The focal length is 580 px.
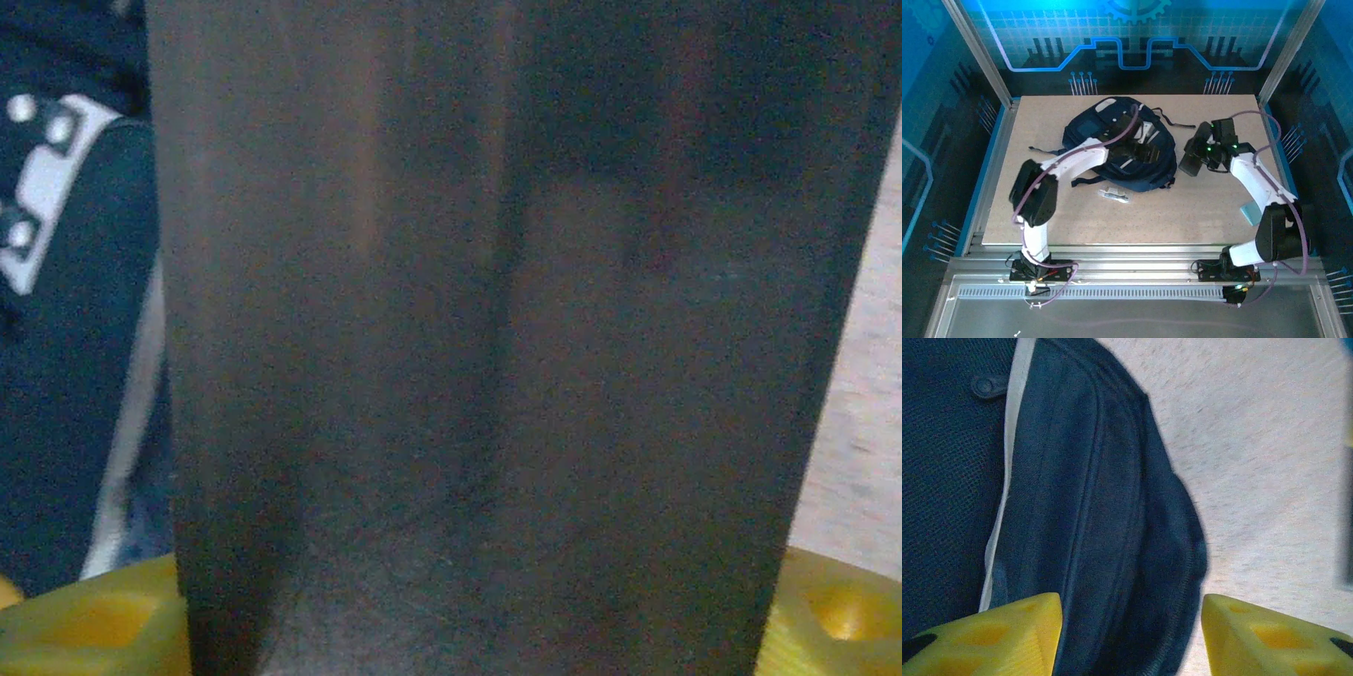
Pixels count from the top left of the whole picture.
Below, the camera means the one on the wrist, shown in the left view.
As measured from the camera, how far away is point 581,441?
5.8 centimetres

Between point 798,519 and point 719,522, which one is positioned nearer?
point 719,522

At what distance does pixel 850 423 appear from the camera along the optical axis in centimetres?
18.0

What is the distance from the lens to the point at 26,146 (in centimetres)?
31.3

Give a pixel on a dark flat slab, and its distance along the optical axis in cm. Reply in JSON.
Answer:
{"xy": [488, 286], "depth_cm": 5.4}

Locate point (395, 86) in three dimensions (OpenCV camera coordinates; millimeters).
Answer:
(-5, -21, 50)

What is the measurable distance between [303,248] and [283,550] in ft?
0.11

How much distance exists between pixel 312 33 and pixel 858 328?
0.19 meters

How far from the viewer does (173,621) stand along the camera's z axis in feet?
0.22

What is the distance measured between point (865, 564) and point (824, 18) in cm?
18.9

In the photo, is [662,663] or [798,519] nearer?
[662,663]

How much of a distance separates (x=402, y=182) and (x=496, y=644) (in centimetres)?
5.0

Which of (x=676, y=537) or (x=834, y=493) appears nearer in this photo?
(x=676, y=537)

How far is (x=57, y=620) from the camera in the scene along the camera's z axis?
67mm

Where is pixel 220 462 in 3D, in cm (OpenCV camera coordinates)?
(-2.4, 1.3, 6.1)

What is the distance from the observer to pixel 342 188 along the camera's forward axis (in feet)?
0.17

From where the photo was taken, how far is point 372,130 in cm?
5.1

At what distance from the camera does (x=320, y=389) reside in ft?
0.19
